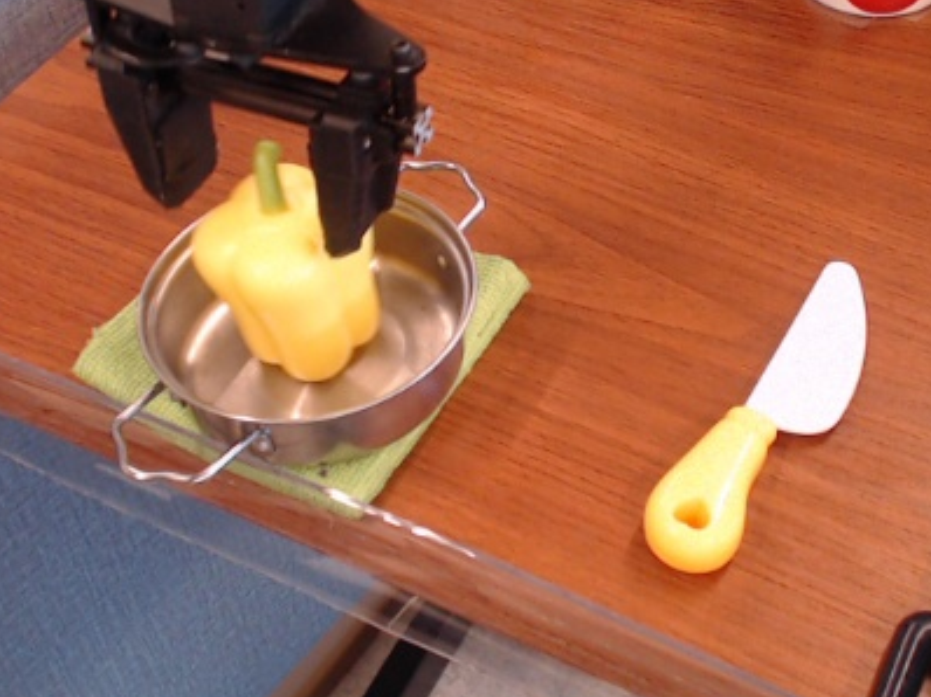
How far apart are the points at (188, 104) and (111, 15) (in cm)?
3.3
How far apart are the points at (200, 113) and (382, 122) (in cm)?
7.5
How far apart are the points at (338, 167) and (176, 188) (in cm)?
6.8
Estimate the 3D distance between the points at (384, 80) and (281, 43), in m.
0.027
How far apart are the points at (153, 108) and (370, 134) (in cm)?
6.7
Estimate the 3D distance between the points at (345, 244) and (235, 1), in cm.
7.5
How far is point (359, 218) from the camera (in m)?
0.382
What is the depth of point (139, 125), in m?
0.388
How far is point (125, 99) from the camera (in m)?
0.384
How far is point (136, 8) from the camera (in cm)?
36.8
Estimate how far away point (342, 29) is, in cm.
36.3
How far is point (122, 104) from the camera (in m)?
0.385
